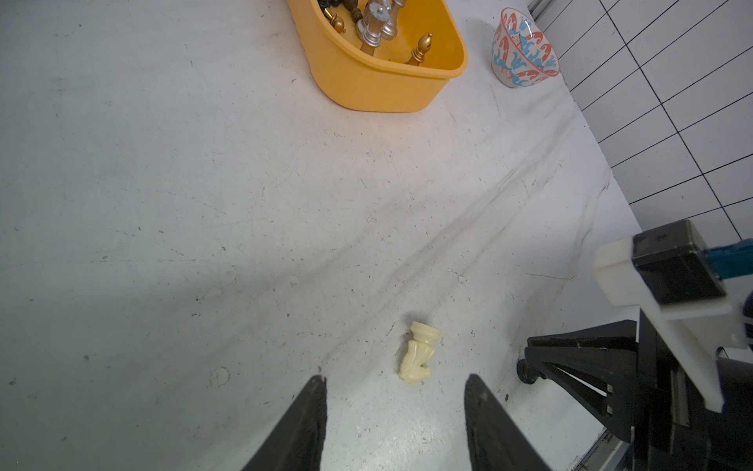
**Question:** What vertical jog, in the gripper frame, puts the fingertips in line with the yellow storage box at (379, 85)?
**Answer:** up 3.7 in

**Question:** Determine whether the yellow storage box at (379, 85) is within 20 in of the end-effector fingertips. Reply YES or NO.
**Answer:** YES

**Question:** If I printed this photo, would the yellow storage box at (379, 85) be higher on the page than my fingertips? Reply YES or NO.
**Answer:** YES

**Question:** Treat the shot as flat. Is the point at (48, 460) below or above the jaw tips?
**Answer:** below

